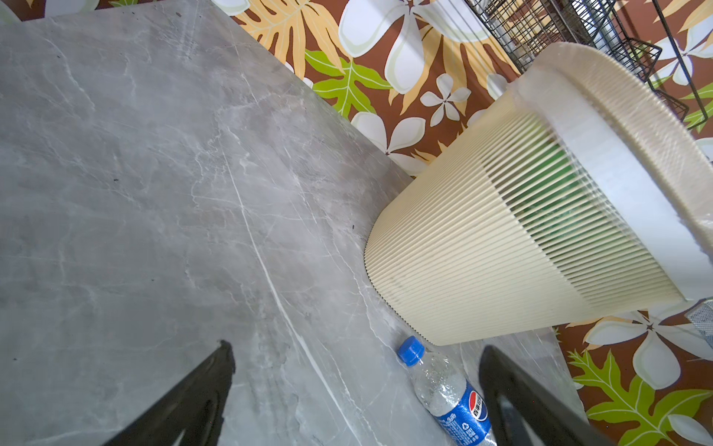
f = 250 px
For this image, determine the depth of the point at (449, 42).
Approx. 46.6 cm.
Please give distance of the point at (404, 72) from the point at (192, 432).
Approx. 57.1 cm.
Estimate the camera's range to the point at (348, 103).
Approx. 56.6 cm.
Give the depth of the point at (192, 432) relative to the camera.
Approx. 8.0 cm.
